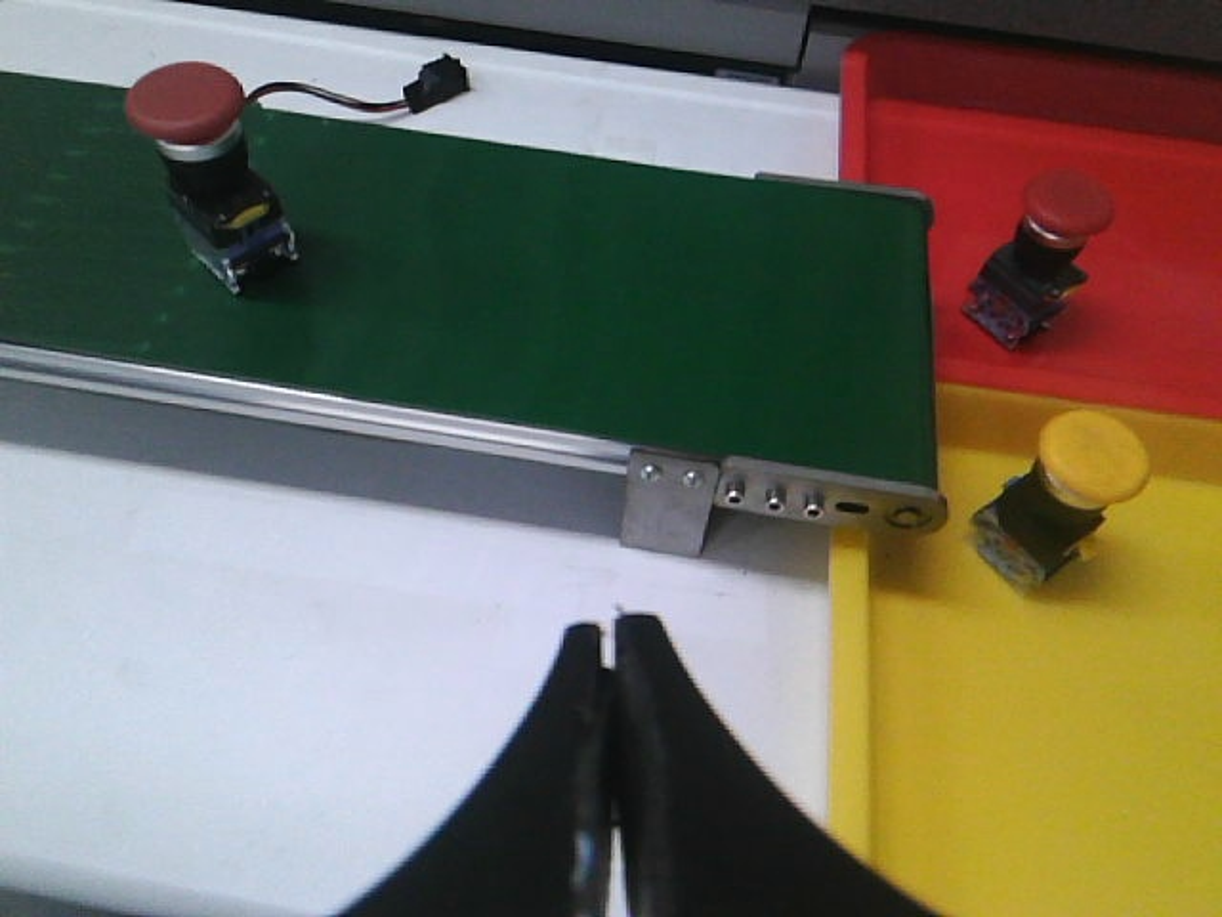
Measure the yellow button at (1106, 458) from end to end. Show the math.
Physical span ≈ 3.7 cm
Edges: (1039, 458), (1148, 458)
Span in pixels = 1148 - 1039 = 109 px
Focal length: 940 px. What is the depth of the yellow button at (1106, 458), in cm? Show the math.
Distance = focal length × physical span / span in pixels = 940 × 3.7 / 109 = 31.9 cm
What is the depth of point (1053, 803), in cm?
33.5
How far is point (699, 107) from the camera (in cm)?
55.5
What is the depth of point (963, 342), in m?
0.456
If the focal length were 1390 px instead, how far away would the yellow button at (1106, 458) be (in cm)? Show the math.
Distance = focal length × physical span / span in pixels = 1390 × 3.7 / 109 = 47.2 cm
